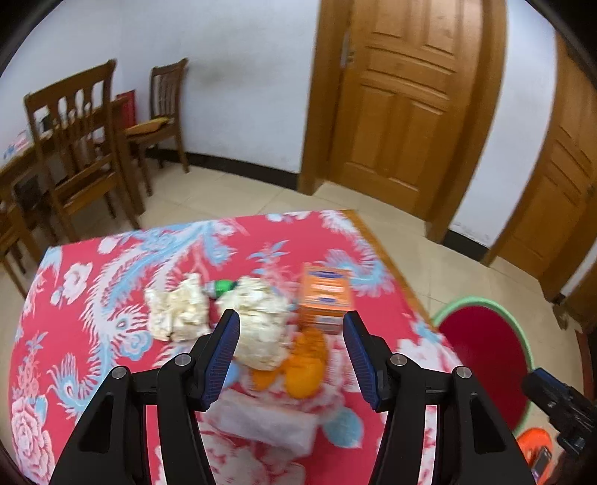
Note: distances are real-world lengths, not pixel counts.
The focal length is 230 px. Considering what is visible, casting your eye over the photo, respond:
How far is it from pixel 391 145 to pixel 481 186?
2.025ft

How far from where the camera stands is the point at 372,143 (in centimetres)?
129.3

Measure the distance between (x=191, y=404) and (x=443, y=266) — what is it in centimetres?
137.3

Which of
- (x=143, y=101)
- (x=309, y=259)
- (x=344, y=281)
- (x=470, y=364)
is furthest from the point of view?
(x=143, y=101)

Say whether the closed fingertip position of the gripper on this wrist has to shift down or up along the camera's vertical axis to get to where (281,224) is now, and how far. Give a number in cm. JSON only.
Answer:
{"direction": "up", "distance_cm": 8.0}

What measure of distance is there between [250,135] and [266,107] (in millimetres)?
236

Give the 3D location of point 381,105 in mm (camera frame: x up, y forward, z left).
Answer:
(911, 1110, -535)

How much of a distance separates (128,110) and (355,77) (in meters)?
1.871

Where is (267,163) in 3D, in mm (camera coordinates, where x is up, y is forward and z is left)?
(615, 1447, 171)

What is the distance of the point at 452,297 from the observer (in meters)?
0.952

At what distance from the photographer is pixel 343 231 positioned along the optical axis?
0.331 meters

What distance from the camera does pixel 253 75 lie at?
1057 mm

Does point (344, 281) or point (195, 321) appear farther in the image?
point (344, 281)

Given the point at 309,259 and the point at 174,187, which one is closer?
the point at 309,259

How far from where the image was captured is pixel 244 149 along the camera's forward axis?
4.703ft

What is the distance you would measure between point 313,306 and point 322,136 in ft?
4.321

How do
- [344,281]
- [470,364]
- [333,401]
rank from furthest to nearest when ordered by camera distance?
[470,364]
[344,281]
[333,401]

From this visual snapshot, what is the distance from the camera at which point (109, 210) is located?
1.108 meters

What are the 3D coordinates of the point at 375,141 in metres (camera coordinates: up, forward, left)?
(0.724, 1.279, -0.524)

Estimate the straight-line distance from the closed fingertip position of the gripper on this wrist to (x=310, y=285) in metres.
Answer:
0.069

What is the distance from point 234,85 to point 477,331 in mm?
1628

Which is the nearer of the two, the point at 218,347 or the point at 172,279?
the point at 218,347

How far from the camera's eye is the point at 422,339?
20.9 cm

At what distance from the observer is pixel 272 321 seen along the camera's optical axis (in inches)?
6.28

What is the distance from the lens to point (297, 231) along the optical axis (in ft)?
1.053

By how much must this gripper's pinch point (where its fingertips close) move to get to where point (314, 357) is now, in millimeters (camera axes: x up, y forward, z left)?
(-46, 39, -17)

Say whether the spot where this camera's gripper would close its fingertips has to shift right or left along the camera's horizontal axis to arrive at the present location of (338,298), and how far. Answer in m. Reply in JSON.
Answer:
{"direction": "right", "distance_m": 0.038}
